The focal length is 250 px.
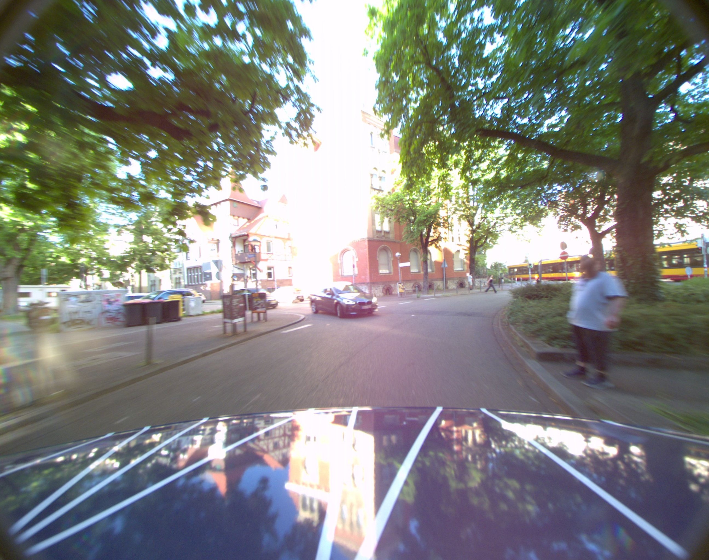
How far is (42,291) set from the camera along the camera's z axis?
25021mm

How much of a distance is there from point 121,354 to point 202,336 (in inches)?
83.4

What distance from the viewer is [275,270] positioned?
37.1 meters

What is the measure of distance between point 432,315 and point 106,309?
47.3 ft

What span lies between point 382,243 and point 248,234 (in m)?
19.9

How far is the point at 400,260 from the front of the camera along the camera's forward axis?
24.8m

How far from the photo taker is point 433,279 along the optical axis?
27489 millimetres

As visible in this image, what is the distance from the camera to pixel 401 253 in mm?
25267

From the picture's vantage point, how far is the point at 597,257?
1308cm

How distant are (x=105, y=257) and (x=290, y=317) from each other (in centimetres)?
2498

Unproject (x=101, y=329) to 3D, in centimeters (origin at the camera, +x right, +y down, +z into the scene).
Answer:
(-1110, 204, 1085)

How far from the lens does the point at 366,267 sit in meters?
22.3

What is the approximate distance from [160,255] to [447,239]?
85.6 ft

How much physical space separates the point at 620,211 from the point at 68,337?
61.0 feet

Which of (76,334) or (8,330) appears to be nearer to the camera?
(76,334)

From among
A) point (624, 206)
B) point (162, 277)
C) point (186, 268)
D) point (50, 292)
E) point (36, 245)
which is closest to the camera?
point (624, 206)

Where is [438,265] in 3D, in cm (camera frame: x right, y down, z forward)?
(921, -190, 2795)

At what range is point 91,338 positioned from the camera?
881cm

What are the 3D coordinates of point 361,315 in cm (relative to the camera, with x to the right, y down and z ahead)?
(25, 159, 1192)

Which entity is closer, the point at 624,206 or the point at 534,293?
the point at 624,206

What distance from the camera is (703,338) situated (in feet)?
11.5

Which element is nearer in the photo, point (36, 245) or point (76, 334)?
point (76, 334)

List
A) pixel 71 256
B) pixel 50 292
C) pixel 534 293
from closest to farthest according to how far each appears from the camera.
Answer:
1. pixel 534 293
2. pixel 50 292
3. pixel 71 256
